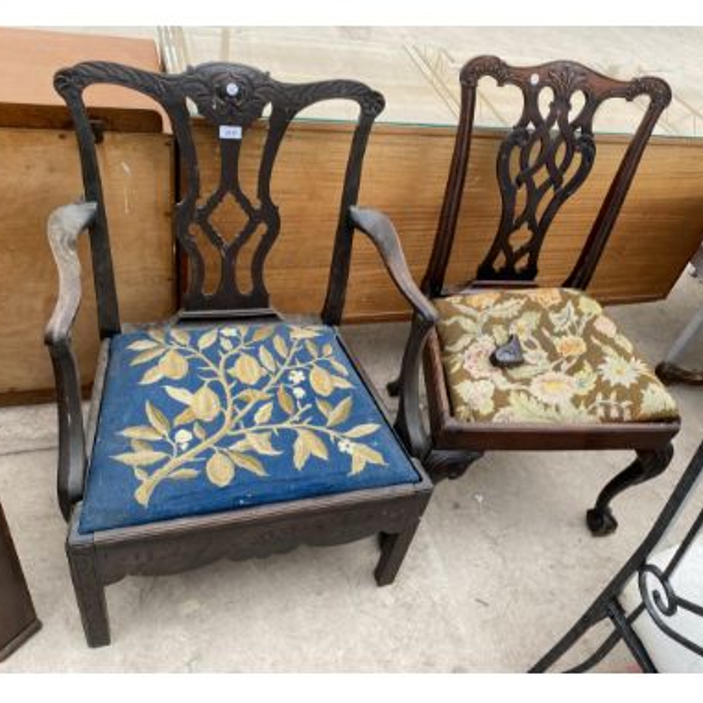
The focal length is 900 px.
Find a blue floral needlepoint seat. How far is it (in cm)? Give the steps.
Pixel: (231, 423)
Edge pixels: (95, 441), (379, 412)
Apparent size = sqrt((379 - 95)^2 + (441 - 412)^2) = 285 px
Physical size ≈ 45.5 cm
Distance from the camera = focal length * physical size / apparent size = 900 * 45.5 / 285 = 143.7 cm
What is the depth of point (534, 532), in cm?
186.2
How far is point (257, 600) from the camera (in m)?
1.64
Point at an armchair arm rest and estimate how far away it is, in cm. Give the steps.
Pixel: (65, 355)
Edge pixels: (65, 517), (69, 207)
Apparent size = sqrt((69 - 65)^2 + (517 - 207)^2) = 310 px
Physical size ≈ 45.1 cm
Distance from the camera = focal length * physical size / apparent size = 900 * 45.1 / 310 = 130.9 cm
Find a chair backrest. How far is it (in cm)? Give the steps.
Pixel: (194, 213)
Edge pixels: (95, 61), (342, 294)
Apparent size = sqrt((342 - 95)^2 + (294 - 61)^2) = 340 px
Physical size ≈ 55.3 cm
Distance from the camera = focal length * physical size / apparent size = 900 * 55.3 / 340 = 146.4 cm
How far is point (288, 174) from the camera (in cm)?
171.2
